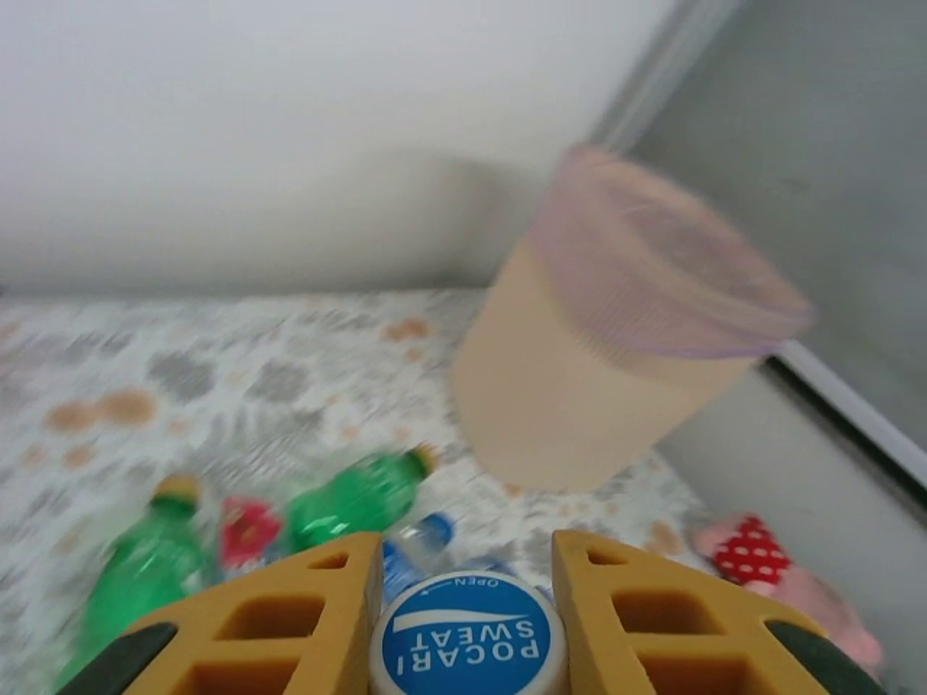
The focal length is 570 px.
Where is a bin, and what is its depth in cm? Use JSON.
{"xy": [609, 362], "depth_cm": 49.5}
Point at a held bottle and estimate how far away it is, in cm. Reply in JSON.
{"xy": [464, 649], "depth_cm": 7.2}
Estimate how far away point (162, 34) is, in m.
0.449
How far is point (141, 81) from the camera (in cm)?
46.5
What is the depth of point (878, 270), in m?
0.697
